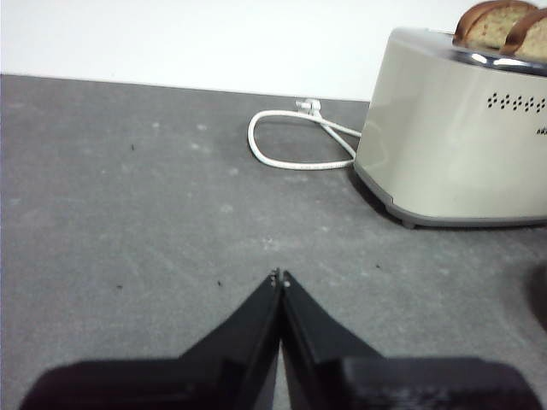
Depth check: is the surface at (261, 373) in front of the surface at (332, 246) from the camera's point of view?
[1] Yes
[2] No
[1] Yes
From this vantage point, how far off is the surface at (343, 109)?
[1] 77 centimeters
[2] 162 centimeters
[1] 77 centimeters
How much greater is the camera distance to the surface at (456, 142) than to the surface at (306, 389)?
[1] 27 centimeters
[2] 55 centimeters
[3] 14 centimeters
[1] 27 centimeters
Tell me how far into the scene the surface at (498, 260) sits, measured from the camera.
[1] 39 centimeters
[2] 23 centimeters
[1] 39 centimeters
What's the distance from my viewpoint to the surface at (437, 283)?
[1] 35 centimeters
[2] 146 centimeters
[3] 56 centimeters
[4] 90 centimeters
[1] 35 centimeters
